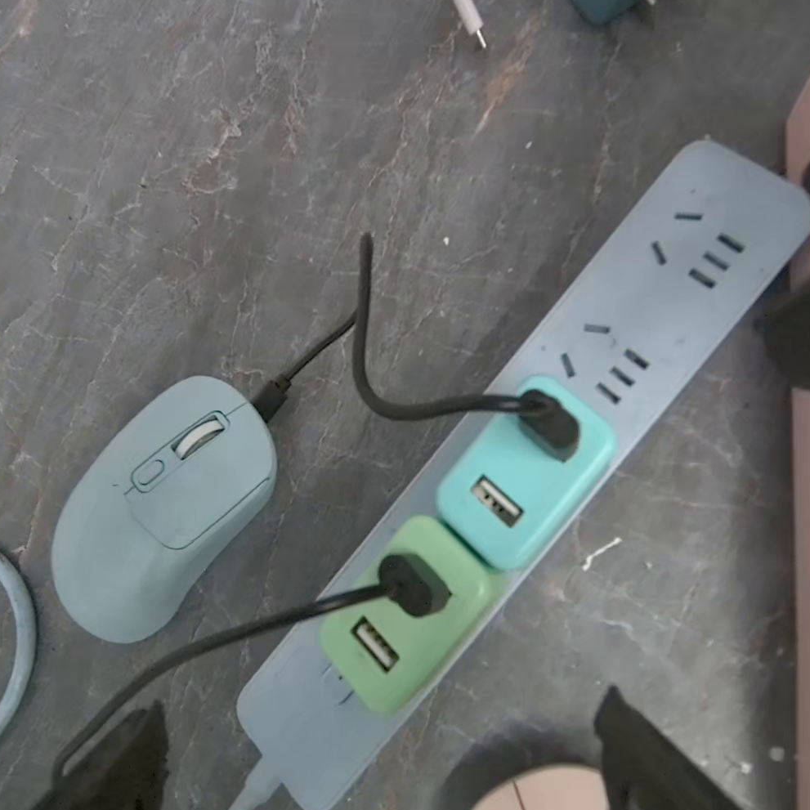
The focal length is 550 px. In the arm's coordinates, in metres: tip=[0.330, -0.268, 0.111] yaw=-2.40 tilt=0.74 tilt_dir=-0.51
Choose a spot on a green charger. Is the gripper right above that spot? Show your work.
Green charger: pixel (387, 650)
Going straight down, the gripper lands at: (415, 691)
Error right in the picture: about -0.007 m
Error up in the picture: about 0.007 m
Picture right, in the arm's axes = (cos(yaw), sin(yaw)) = (cos(-2.40), sin(-2.40)) = (-0.737, -0.675)
Picture up, in the arm's axes = (-sin(yaw), cos(yaw)) = (0.675, -0.737)
Move = error right * picture right + error up * picture up = -0.007 * (-0.737, -0.675) + 0.007 * (0.675, -0.737) = (0.010, 0.000) m
Goal = tip + move = (0.330, -0.268) + (0.010, 0.000) = (0.340, -0.268) m
Length of the move = sqrt(0.010^2 + 0.000^2) = 0.010 m
Lined up (within 0.02 m)? 0.010 < 0.02, so yes
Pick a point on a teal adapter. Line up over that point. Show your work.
Teal adapter: pixel (512, 493)
Going straight down, the gripper lands at: (415, 691)
Error right in the picture: about 0.022 m
Error up in the picture: about 0.041 m
Picture right, in the arm's axes = (cos(yaw), sin(yaw)) = (cos(-2.40), sin(-2.40)) = (-0.737, -0.675)
Picture up, in the arm's axes = (-sin(yaw), cos(yaw)) = (0.675, -0.737)
Move = error right * picture right + error up * picture up = 0.022 * (-0.737, -0.675) + 0.041 * (0.675, -0.737) = (0.011, -0.045) m
Goal = tip + move = (0.330, -0.268) + (0.011, -0.045) = (0.341, -0.313) m
Length of the move = sqrt(0.011^2 + (-0.045)^2) = 0.046 m
Already lined up (within 0.02 m)? 0.046 >= 0.02, so no
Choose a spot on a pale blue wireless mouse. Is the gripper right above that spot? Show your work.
Pale blue wireless mouse: pixel (180, 480)
Going straight down, the gripper lands at: (415, 691)
Error right in the picture: about -0.094 m
Error up in the picture: about 0.052 m
Picture right, in the arm's axes = (cos(yaw), sin(yaw)) = (cos(-2.40), sin(-2.40)) = (-0.737, -0.675)
Picture up, in the arm's axes = (-sin(yaw), cos(yaw)) = (0.675, -0.737)
Move = error right * picture right + error up * picture up = -0.094 * (-0.737, -0.675) + 0.052 * (0.675, -0.737) = (0.104, 0.025) m
Goal = tip + move = (0.330, -0.268) + (0.104, 0.025) = (0.434, -0.243) m
Length of the move = sqrt(0.104^2 + 0.025^2) = 0.107 m
Lined up (within 0.02 m)? 0.107 >= 0.02, so no
